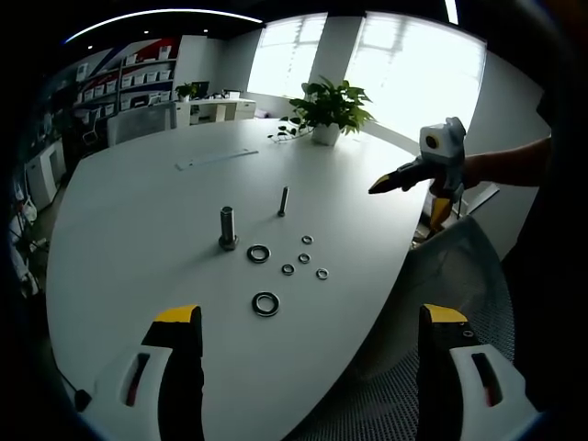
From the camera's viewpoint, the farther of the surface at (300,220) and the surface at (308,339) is the surface at (300,220).
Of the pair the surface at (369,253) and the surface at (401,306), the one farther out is the surface at (369,253).
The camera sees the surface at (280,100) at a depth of 300.7 centimetres.
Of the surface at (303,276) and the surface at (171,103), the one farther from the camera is the surface at (171,103).
